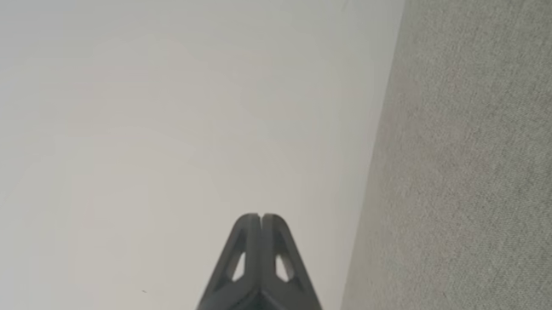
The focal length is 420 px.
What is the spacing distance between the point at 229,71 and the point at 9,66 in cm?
26.7

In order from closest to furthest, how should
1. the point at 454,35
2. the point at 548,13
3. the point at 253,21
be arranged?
the point at 548,13 → the point at 454,35 → the point at 253,21

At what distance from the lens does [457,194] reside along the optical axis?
0.254m

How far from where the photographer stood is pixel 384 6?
51.7 cm

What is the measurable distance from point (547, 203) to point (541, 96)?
0.150 ft

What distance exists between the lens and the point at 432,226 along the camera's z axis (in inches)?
11.29

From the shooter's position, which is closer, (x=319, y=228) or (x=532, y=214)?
(x=532, y=214)

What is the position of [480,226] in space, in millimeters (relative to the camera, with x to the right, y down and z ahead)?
(110, 39, 231)

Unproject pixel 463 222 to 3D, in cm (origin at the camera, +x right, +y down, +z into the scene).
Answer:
(10.9, 4.0, 24.8)

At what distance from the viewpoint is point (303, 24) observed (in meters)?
0.514

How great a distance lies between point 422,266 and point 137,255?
17.77 inches

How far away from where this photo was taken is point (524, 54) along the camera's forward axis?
0.646ft

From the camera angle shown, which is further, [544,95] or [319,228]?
[319,228]

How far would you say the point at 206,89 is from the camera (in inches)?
20.85

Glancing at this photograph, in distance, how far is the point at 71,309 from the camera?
0.646 meters

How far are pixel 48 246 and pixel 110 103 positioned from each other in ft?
0.805

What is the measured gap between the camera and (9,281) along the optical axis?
610 millimetres

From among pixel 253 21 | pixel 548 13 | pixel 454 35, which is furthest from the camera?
pixel 253 21

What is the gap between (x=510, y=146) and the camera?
0.676ft

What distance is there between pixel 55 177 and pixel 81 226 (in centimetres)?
8.2

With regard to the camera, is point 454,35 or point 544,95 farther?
point 454,35

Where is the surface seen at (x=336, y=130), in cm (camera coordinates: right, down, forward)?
(8.0, -3.2, 57.0)

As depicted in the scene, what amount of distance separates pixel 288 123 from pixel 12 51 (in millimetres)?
350
